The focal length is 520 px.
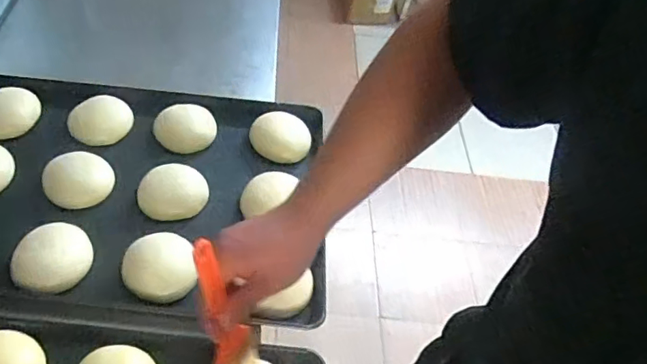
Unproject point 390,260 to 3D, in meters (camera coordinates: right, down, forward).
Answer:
(0.193, 0.238, 1.649)

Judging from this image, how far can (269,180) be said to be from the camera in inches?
30.47

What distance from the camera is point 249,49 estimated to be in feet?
3.710

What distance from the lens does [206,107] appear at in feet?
2.771

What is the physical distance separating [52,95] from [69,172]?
16.8 centimetres

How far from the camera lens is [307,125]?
2.790ft

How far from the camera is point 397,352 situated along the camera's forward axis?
4.980ft

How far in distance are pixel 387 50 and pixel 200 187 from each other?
37.5 centimetres

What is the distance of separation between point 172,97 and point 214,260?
480 millimetres

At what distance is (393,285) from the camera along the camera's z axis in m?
1.607

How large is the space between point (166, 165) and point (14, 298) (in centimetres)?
27.6

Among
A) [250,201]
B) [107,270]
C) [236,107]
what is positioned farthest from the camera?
[236,107]

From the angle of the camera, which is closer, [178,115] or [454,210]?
[178,115]

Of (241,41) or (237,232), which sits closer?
(237,232)

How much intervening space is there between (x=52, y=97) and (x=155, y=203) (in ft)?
0.917

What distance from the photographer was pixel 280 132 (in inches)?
33.12

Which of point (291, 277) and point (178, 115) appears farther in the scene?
point (178, 115)

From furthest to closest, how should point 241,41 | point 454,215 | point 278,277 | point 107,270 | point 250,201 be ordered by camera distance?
point 454,215 > point 241,41 > point 250,201 > point 107,270 > point 278,277

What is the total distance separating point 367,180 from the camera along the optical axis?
1.645 ft

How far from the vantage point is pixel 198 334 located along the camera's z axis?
622 millimetres

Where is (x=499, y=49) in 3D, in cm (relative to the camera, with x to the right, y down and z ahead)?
(12.5, -9.7, 41.0)

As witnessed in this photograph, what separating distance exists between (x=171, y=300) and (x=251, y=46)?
0.661 meters

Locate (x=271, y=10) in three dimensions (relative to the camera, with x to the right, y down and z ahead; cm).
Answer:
(-12.1, -38.0, 115.2)
